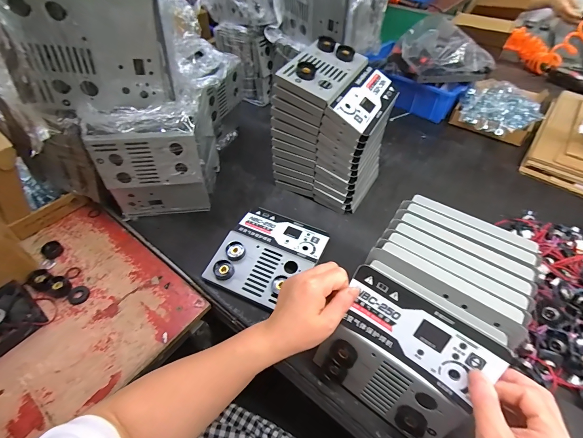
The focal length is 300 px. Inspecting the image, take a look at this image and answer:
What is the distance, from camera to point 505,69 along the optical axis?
977mm

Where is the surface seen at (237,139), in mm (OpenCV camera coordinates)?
(-137, -205, 769)

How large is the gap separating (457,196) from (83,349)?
0.708 m

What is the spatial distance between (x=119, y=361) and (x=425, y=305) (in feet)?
1.371

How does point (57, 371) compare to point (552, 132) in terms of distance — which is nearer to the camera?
point (57, 371)

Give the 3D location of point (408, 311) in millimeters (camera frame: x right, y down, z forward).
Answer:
(120, 94, 307)

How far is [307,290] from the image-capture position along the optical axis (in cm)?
30.7

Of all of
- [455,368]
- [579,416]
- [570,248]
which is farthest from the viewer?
[570,248]

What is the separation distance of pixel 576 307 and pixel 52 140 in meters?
0.797

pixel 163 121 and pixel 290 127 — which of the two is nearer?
pixel 163 121

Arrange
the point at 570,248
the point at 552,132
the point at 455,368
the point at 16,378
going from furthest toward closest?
1. the point at 552,132
2. the point at 570,248
3. the point at 16,378
4. the point at 455,368

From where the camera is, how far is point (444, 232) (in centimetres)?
34.4

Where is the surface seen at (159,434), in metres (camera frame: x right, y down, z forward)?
(-0.124, 0.204, 0.284)

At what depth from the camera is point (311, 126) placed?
48.1 centimetres

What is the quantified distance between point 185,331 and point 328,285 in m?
0.274

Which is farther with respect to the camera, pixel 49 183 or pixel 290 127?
pixel 49 183

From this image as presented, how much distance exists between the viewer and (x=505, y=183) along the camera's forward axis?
629 mm

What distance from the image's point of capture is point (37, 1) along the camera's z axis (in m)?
0.369

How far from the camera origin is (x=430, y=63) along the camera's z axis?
2.337 ft

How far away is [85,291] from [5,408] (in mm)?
169

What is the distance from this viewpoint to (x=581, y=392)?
0.368 m

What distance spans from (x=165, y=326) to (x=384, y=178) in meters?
0.495

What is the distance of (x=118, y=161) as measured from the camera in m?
0.467
